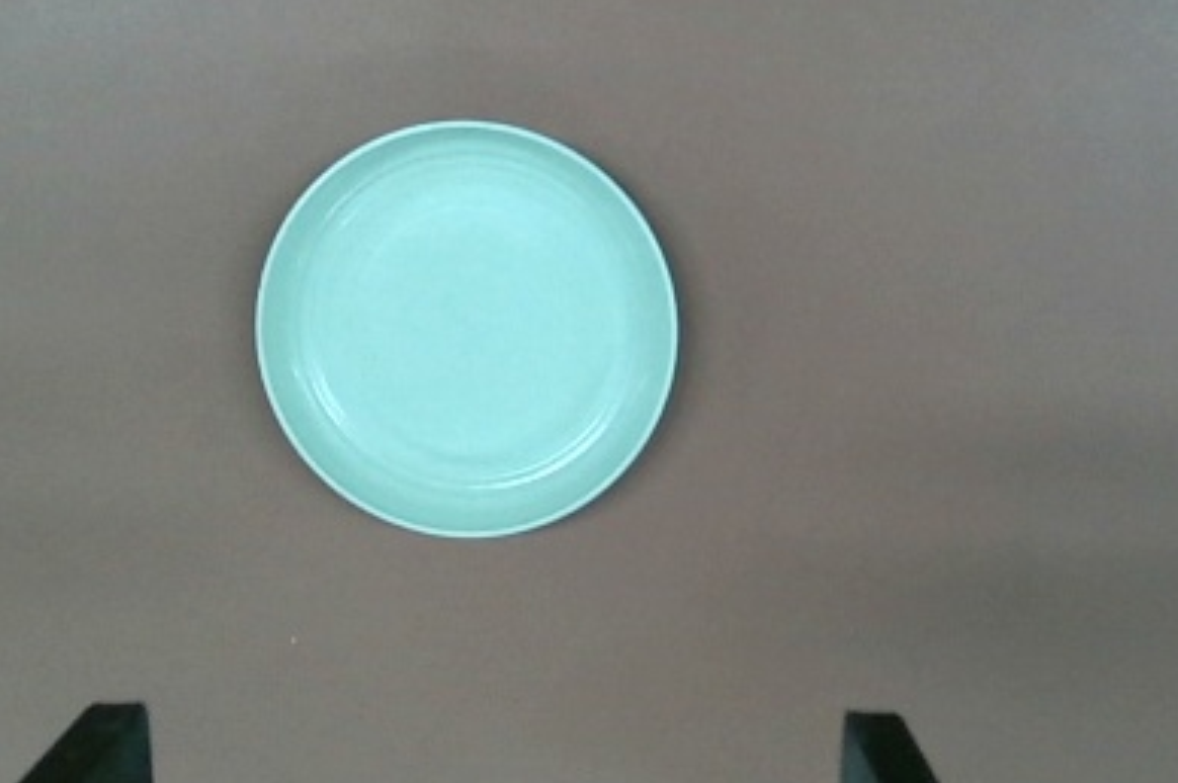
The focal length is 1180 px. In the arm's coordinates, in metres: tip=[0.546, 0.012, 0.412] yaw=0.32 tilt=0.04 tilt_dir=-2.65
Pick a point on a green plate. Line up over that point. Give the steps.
Green plate: at (466, 329)
Going straight down, the gripper lands at: (587, 330)
Gap right in the image ≈ -0.059 m
Gap up in the image ≈ 0.001 m
Image right, in the arm's axes = (cos(yaw), sin(yaw)) = (cos(0.32), sin(0.32)) = (0.949, 0.315)
Image up, in the arm's axes = (-sin(yaw), cos(yaw)) = (-0.315, 0.949)
Move = gap right × image right + gap up × image up = -0.059 × (0.949, 0.315) + 0.001 × (-0.315, 0.949) = (-0.056, -0.018) m
New position = tip + move = (0.546, 0.012) + (-0.056, -0.018) = (0.490, -0.006) m
Distance to move = √((-0.056)² + (-0.018)²) = 0.059 m
Already lined up (within 0.02 m)? 0.059 ≥ 0.02, so no
